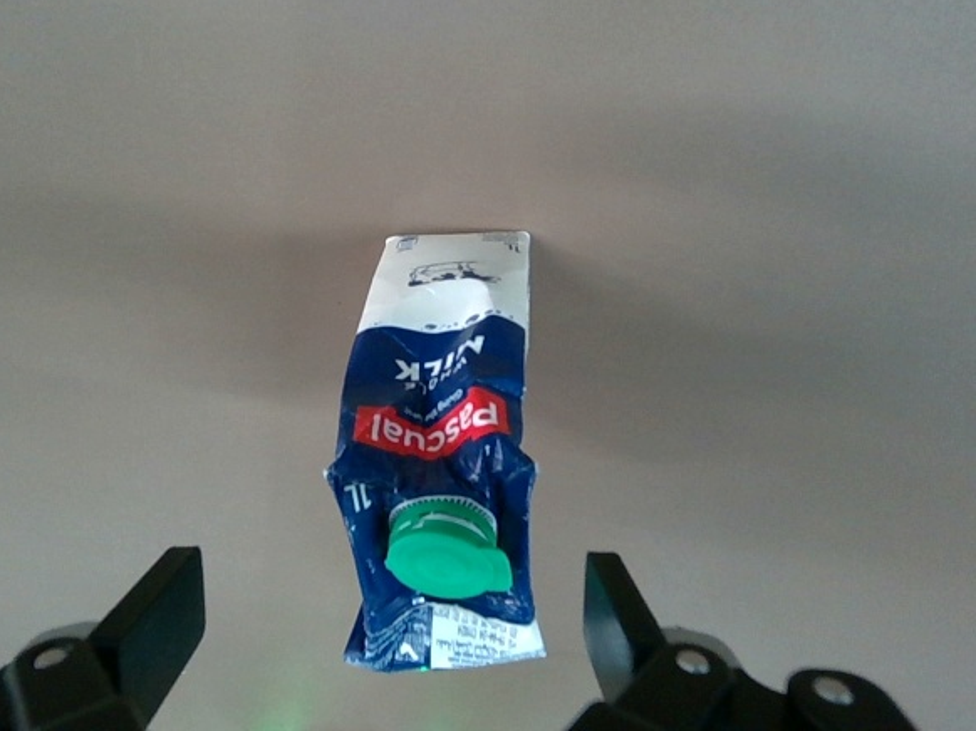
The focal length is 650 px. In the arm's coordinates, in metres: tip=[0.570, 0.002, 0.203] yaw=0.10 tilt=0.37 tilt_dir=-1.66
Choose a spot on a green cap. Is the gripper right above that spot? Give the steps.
Green cap: pixel (448, 549)
Going straight down, the gripper lands at: (404, 540)
Gap right in the picture ≈ 0.012 m
Gap up in the picture ≈ -0.002 m
Picture right, in the arm's axes = (cos(yaw), sin(yaw)) = (cos(0.10), sin(0.10)) = (0.995, 0.100)
Picture up, in the arm's axes = (-sin(yaw), cos(yaw)) = (-0.100, 0.995)
Move = gap right · picture right + gap up · picture up = 0.012 · (0.995, 0.100) + (-0.002) · (-0.100, 0.995) = (0.012, -0.001) m
Goal = tip + move = (0.570, 0.002) + (0.012, -0.001) = (0.582, 0.001) m
Distance to move = √(0.012² + (-0.001)²) = 0.012 m
Lined up (within 0.02 m)? 0.012 < 0.02, so yes
